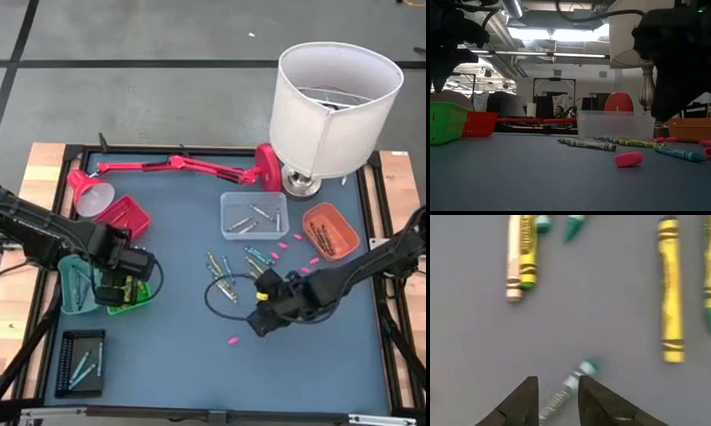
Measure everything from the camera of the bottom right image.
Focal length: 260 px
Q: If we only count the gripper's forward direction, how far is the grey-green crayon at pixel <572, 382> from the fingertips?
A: 4.1 cm.
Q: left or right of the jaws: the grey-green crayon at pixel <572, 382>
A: Right.
